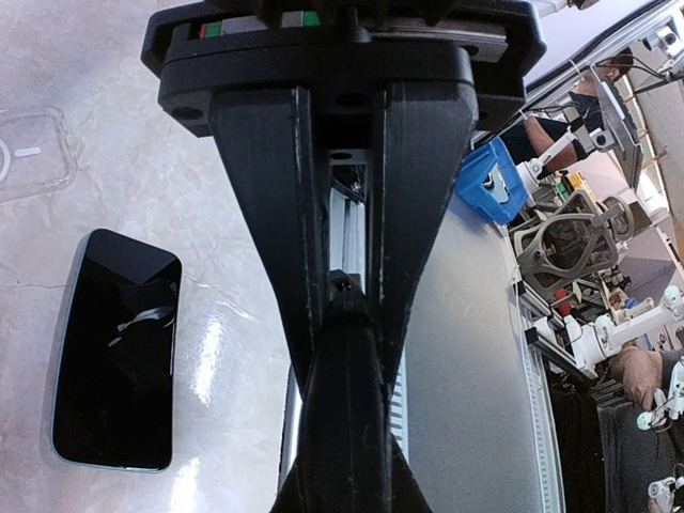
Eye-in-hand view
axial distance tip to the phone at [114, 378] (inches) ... 2.8
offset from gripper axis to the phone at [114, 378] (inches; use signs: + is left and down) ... (5.1, 2.1)
